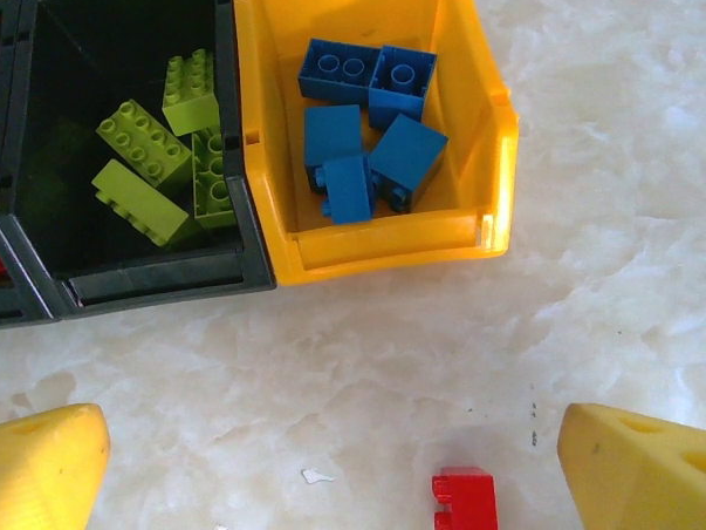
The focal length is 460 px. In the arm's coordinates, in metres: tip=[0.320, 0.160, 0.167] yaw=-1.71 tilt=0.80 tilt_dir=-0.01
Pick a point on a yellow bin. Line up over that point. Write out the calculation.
Yellow bin: at (378, 243)
Going straight down, the gripper lands at: (372, 420)
Error right in the image ~ 0.008 m
Error up in the image ~ 0.084 m
Image right, in the arm's axes = (cos(yaw), sin(yaw)) = (cos(-1.71), sin(-1.71)) = (-0.139, -0.990)
Image up, in the arm's axes = (-sin(yaw), cos(yaw)) = (0.990, -0.139)
Move = error right * image right + error up * image up = 0.008 * (-0.139, -0.990) + 0.084 * (0.990, -0.139) = (0.082, -0.020) m
Goal = tip + move = (0.320, 0.160) + (0.082, -0.020) = (0.402, 0.140) m
Length of the move = sqrt(0.082**2 + (-0.020)**2) = 0.084 m
Lined up before moving (within 0.02 m)? 0.084 >= 0.02, so no
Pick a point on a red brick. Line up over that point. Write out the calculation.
Red brick: at (464, 501)
Going straight down, the gripper lands at: (372, 420)
Error right in the image ~ 0.041 m
Error up in the image ~ -0.034 m
Image right, in the arm's axes = (cos(yaw), sin(yaw)) = (cos(-1.71), sin(-1.71)) = (-0.139, -0.990)
Image up, in the arm's axes = (-sin(yaw), cos(yaw)) = (0.990, -0.139)
Move = error right * image right + error up * image up = 0.041 * (-0.139, -0.990) + (-0.034) * (0.990, -0.139) = (-0.039, -0.036) m
Goal = tip + move = (0.320, 0.160) + (-0.039, -0.036) = (0.281, 0.124) m
Length of the move = sqrt((-0.039)**2 + (-0.036)**2) = 0.053 m
Lined up before moving (within 0.02 m)? 0.053 >= 0.02, so no
